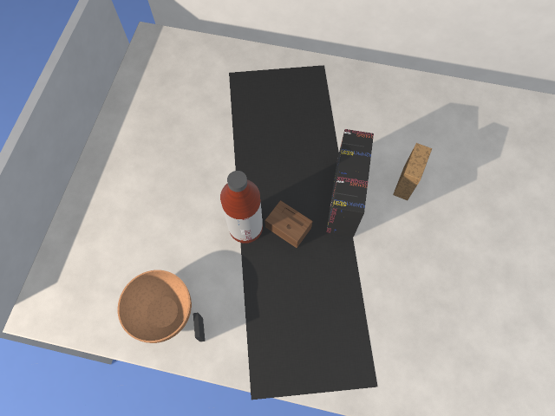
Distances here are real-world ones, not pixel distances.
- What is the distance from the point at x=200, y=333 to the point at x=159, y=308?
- 10.5 centimeters
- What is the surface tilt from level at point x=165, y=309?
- 0 degrees
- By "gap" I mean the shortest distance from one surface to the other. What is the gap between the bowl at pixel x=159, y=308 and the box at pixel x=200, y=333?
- 0.5 centimeters
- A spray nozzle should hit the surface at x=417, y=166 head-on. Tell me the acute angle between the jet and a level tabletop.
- 90 degrees
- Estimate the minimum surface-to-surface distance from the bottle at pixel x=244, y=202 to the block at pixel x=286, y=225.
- 0.5 centimeters
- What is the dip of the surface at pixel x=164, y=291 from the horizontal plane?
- 41 degrees
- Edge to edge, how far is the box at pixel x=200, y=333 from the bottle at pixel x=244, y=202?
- 15.4 centimeters
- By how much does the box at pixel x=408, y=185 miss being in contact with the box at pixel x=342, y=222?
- 6.6 centimeters
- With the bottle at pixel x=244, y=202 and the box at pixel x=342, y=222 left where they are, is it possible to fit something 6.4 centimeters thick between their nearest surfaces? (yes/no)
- yes
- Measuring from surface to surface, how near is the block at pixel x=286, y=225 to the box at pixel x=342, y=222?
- 2.9 centimeters
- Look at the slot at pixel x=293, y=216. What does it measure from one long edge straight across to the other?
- 1.4 centimeters
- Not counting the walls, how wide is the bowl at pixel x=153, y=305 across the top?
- 11.5 centimeters
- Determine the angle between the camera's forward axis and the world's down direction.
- 23 degrees
